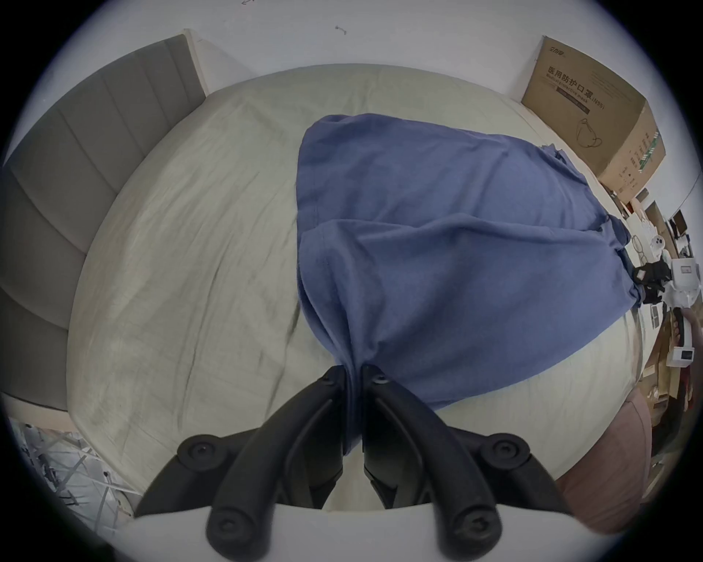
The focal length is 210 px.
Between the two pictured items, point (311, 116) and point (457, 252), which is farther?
point (311, 116)

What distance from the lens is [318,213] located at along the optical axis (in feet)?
0.59

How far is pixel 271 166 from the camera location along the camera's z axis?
21.0 centimetres

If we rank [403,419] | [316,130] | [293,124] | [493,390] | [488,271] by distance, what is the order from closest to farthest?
[403,419], [493,390], [488,271], [316,130], [293,124]

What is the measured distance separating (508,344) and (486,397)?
0.05 meters

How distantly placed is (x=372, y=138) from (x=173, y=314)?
297mm

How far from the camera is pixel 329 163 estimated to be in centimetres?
20.8

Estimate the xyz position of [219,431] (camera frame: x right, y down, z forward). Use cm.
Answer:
(-9.9, 11.2, 10.8)

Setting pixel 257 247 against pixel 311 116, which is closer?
pixel 257 247

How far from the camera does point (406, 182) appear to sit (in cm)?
19.7

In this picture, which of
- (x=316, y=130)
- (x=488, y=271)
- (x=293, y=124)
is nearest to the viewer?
(x=488, y=271)

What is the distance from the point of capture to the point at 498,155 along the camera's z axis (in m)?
0.22

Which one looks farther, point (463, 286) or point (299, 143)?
point (299, 143)

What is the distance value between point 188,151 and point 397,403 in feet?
1.54

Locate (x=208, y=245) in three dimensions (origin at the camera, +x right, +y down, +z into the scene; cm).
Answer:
(-13.8, -3.5, 16.9)

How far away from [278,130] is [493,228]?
31.8 cm

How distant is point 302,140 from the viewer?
0.723ft

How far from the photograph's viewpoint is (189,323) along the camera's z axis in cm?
14.0

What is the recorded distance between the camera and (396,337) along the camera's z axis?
136mm

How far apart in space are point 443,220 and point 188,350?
24.7cm

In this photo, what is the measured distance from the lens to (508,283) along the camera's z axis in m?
0.16

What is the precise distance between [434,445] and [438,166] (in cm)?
25.6

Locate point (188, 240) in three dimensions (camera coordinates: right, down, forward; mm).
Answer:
(-172, -43, 172)
